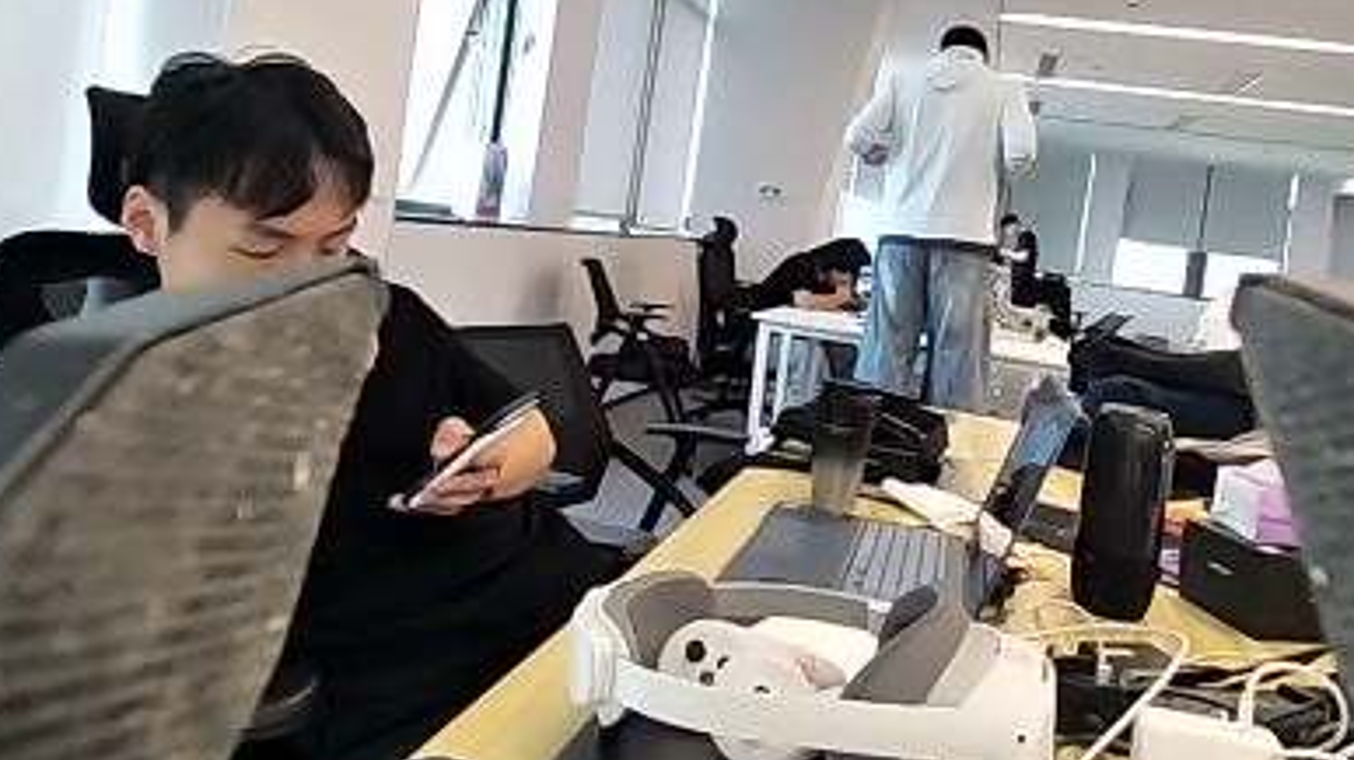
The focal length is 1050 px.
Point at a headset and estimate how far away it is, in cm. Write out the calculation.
Location: (935, 730)
Edges: (570, 664), (1050, 718)
Apparent size = sqrt((1050 - 570)^2 + (718 - 664)^2) = 483 px
Real size: about 28.2 cm
Depth = focal length * real size / apparent size = 1050 * 28.2 / 483 = 61.3 cm
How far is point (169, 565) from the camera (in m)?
0.067
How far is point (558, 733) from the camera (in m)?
0.691
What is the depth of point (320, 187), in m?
0.997
